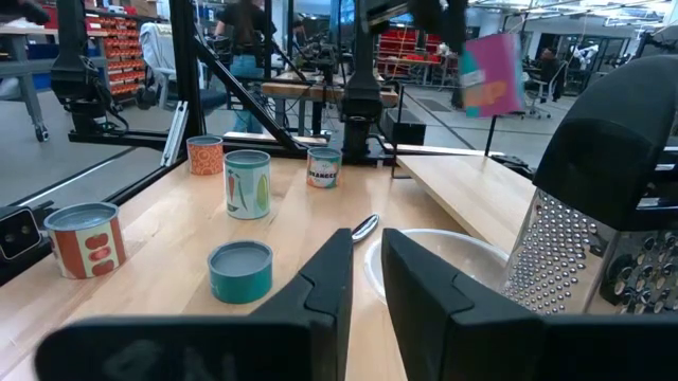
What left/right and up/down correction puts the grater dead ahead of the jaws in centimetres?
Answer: 11.7 cm right, 3.9 cm down
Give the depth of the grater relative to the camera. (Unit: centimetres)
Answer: 17.0 cm
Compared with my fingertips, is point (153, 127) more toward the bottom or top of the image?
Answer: top
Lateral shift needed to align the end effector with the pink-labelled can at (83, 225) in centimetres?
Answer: 26.6 cm left
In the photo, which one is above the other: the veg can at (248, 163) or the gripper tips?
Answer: the veg can at (248, 163)
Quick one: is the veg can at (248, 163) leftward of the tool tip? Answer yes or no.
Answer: yes
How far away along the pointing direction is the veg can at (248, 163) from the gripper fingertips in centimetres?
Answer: 35.4 cm
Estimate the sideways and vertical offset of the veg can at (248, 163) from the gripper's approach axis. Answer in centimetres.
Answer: 13.2 cm left, 7.5 cm down
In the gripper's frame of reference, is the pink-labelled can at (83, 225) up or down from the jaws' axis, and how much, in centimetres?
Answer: 9.8 cm down
